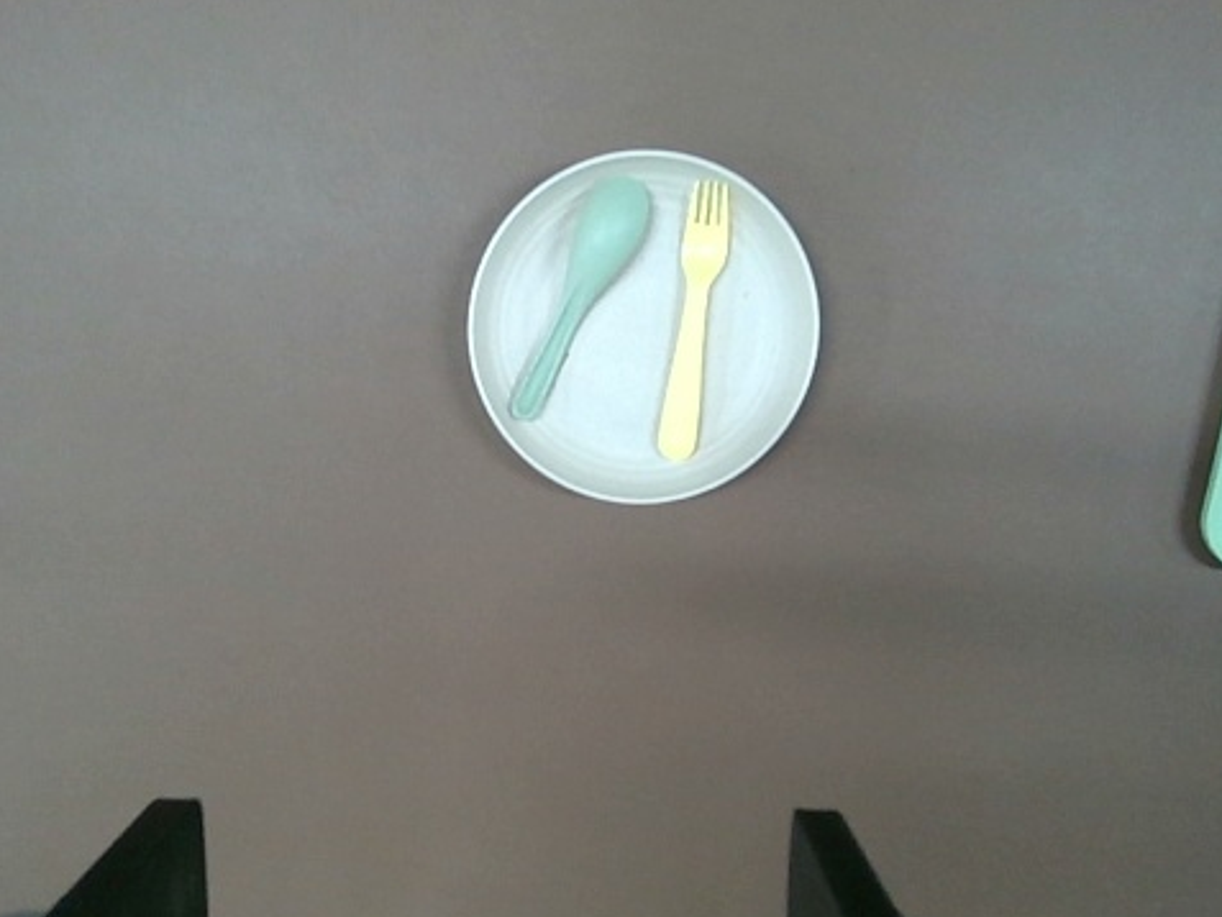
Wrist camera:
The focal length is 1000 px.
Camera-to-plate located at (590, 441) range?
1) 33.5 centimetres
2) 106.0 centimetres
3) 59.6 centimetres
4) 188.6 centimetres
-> 3
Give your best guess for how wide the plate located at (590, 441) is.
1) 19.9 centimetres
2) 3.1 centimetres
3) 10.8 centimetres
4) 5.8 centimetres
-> 1
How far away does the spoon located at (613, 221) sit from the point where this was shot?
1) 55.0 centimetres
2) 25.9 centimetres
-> 1
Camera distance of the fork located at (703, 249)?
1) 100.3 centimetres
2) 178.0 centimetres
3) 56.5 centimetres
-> 3
